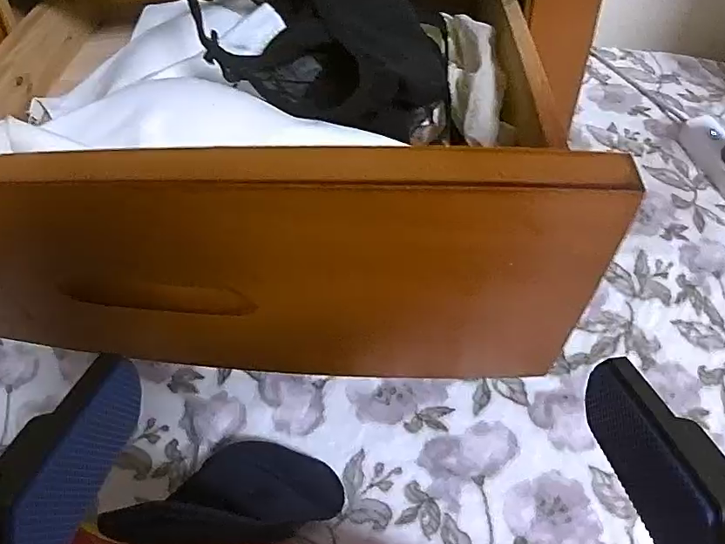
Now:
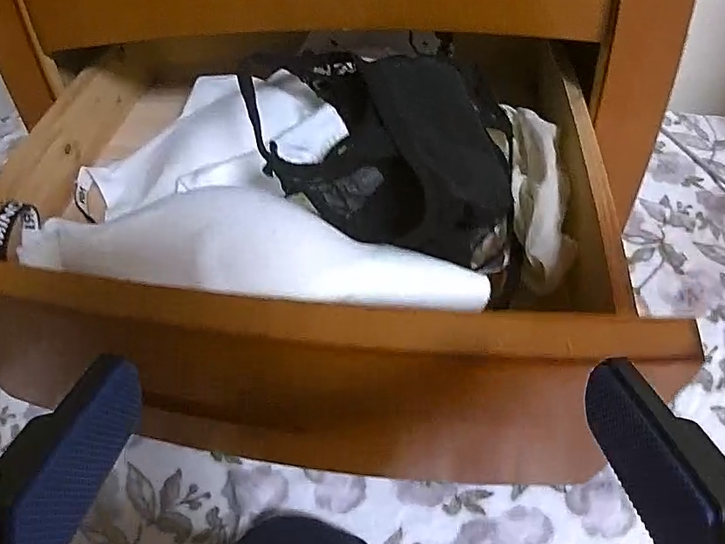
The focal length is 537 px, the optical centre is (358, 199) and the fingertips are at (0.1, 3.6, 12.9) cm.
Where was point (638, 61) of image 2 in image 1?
out of view
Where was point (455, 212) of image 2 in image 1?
[390, 87]
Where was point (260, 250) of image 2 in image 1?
[202, 122]
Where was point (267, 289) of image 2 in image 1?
[208, 144]
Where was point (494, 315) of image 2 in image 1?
[426, 149]
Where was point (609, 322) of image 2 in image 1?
[541, 153]
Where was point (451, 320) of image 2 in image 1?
[384, 153]
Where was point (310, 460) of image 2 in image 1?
[263, 356]
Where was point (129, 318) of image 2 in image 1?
[72, 182]
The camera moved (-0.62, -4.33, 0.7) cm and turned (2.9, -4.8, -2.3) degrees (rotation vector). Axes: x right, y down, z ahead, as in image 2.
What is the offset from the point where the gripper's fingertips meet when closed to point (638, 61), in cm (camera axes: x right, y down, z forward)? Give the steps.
In image 1: out of view, so can't triangulate
Estimated depth ~ 27.2 cm
Right of the camera ~ 16.2 cm
Down from the camera ~ -8.0 cm
Offset = (right, down, depth) - fingertips = (16.2, -8.0, 27.2) - (0.1, 3.6, 12.9) = (16.1, -11.6, 14.3) cm
Between the fingers? no
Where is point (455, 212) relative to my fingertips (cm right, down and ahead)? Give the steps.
In image 1: (390, 87)
Lens distortion: small
Without the rotation = (390, 87) rotated by (-2.9, 4.8, 2.3) degrees = (439, 117)
Disparity in y = 117 - 212 = -95 px
Pixels from centre = 117 - 199 = -82 px
Depth = (focal length * move down - pixels from centre * move ahead) / disparity = (537 * (-4.33) - (-82) * 0.7) / (-95) = (-2325.21 - (-57.4)) / (-95) = -2267.81 / (-95) = 23.9 cm
Right of the camera = (x - centre x) * depth / focal length = (455 - 358) * 23.9 / 537 = 4.3 cm
Down from the camera = (y - centre y) * depth / focal length = (212 - 199) * 23.9 / 537 = 0.6 cm
Offset = (right, down, depth) - fingertips = (4.3, 0.6, 23.9) - (0.1, 3.6, 12.9) = (4.2, -3.0, 11.0) cm
Between the fingers? no
